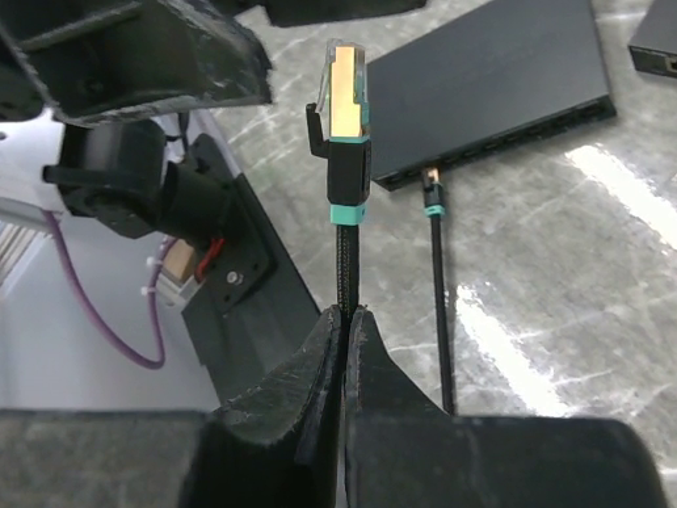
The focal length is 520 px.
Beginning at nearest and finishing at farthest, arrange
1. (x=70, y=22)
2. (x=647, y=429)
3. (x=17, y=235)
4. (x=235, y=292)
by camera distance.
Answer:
1. (x=70, y=22)
2. (x=647, y=429)
3. (x=235, y=292)
4. (x=17, y=235)

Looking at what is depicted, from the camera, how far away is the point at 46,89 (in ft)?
0.476

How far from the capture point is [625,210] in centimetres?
27.3

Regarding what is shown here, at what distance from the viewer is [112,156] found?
37.6 centimetres

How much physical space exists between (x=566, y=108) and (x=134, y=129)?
0.300 meters

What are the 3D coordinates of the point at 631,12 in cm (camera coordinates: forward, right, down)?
(29.8, 17.6, -14.5)

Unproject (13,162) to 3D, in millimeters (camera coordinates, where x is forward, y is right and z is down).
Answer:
(361, -221, -63)

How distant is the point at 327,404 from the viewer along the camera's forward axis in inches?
3.17

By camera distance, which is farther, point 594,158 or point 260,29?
point 260,29

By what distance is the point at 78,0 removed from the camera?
136 millimetres

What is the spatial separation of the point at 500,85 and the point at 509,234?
0.092m

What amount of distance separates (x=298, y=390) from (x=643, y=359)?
0.230 meters

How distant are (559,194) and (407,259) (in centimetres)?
10.8

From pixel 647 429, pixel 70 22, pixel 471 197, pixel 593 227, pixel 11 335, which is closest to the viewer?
pixel 70 22

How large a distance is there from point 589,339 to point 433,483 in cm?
27.2

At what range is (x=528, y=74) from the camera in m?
0.304

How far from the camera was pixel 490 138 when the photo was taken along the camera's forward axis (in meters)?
0.311

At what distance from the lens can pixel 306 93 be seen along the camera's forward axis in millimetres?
469

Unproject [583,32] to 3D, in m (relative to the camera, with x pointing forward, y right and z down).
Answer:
(0.288, 0.141, -0.128)

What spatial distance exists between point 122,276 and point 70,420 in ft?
1.943

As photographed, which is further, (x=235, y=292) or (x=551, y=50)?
(x=235, y=292)

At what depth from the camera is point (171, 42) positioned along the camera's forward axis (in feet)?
0.380

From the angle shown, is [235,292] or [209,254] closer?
[235,292]
